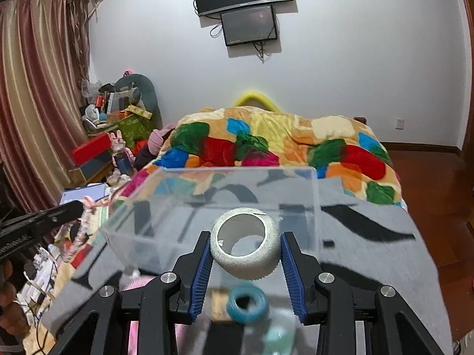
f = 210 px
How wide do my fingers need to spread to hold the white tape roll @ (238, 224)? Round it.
Approximately 4cm
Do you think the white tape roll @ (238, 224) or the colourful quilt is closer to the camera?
The white tape roll
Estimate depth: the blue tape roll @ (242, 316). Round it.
Approximately 17cm
